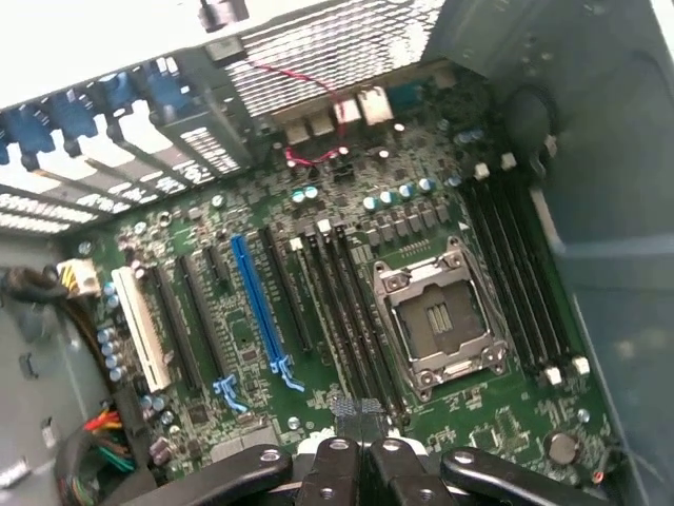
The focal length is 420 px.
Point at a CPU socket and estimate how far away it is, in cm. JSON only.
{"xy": [436, 306], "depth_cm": 29.3}
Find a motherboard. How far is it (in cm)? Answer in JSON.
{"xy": [380, 274], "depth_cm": 29.3}
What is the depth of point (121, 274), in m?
0.277
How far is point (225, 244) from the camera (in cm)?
29.5
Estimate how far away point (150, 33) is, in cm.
14.6
